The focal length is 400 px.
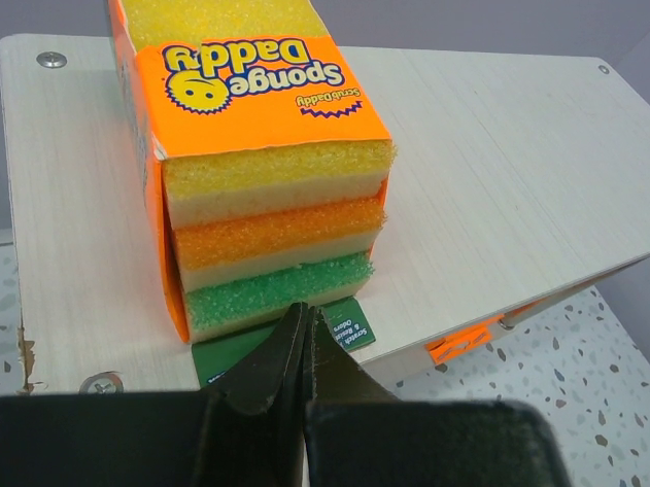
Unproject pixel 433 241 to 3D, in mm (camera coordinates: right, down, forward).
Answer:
(54, -1, 200)

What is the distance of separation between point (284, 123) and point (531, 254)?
0.547 ft

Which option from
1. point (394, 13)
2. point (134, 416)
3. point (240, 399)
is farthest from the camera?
point (394, 13)

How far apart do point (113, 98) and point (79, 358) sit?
123 mm

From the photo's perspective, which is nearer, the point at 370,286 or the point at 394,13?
the point at 370,286

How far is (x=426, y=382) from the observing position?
0.539m

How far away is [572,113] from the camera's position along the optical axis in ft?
1.049

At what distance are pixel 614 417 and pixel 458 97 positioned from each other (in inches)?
23.58

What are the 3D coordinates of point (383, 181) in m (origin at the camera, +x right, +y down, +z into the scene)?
(0.019, -0.020, 0.132)

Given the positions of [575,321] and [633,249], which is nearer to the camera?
[633,249]

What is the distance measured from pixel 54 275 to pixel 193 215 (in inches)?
2.66

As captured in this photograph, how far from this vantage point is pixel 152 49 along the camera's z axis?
113mm

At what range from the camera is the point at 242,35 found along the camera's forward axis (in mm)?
127

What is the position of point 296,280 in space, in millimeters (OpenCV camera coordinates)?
(-10, 13, 142)

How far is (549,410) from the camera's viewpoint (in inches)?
22.54

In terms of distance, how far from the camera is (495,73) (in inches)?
12.45

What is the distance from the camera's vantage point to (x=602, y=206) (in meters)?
0.262

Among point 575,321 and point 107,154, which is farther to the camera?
point 575,321

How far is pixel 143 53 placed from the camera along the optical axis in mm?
111

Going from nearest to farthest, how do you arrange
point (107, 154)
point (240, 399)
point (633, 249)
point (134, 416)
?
point (134, 416), point (240, 399), point (107, 154), point (633, 249)

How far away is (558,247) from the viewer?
22.6 centimetres

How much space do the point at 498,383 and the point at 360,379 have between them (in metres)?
0.574

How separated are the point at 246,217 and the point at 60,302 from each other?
0.072 metres
